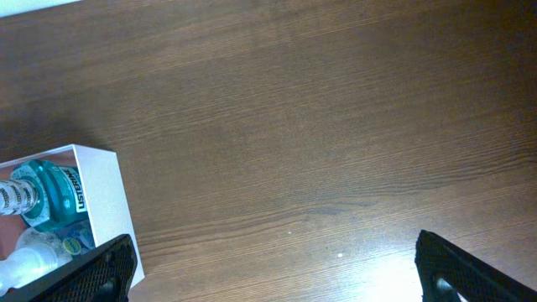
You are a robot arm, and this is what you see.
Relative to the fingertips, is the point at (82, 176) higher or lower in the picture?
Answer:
higher
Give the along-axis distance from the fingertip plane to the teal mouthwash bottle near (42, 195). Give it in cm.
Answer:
15.9 cm
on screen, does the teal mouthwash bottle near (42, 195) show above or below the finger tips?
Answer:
above
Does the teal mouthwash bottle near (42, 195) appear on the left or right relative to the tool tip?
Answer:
left
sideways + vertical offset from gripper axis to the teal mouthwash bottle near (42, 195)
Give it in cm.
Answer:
23.1 cm to the left; 8.7 cm down
